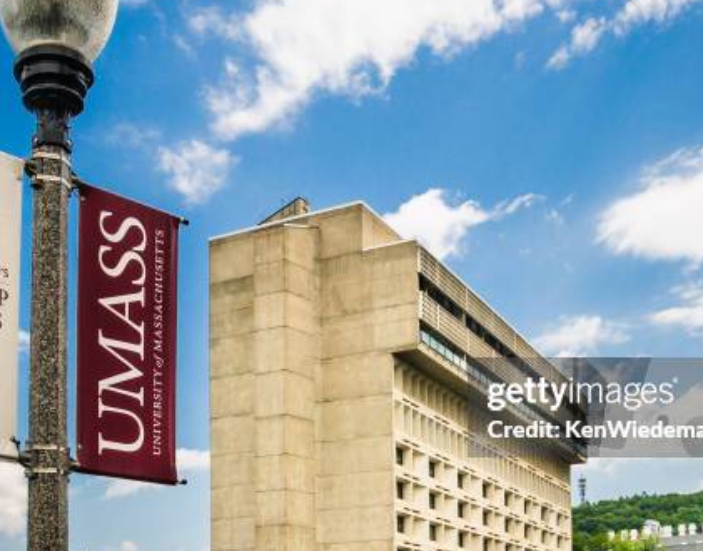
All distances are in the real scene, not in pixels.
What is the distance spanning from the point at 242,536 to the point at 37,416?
182 feet

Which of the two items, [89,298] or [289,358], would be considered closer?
[89,298]

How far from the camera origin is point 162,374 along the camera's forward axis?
78.5 ft

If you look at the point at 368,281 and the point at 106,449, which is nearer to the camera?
the point at 106,449

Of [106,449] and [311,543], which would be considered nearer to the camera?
[106,449]

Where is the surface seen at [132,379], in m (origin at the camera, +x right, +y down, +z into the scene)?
(-4.34, 2.07, 23.24)

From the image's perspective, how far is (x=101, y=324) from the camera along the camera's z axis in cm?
2286

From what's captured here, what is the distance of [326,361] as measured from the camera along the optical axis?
77622 millimetres

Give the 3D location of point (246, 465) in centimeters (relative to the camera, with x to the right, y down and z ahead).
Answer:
(-680, 1225, 7561)

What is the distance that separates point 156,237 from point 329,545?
5362 centimetres

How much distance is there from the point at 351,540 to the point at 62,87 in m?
55.6

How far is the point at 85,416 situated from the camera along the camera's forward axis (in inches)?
876

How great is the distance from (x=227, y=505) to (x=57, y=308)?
182ft

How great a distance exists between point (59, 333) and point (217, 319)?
5703 cm

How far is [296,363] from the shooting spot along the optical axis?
7516cm

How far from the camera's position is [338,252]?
258 feet

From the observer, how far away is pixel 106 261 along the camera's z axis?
2312 centimetres

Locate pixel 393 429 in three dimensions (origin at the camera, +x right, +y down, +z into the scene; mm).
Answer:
(2660, 9837, 74287)

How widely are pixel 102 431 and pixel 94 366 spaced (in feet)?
4.13

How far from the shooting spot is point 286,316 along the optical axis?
75107 mm

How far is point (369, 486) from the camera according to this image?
73885 millimetres
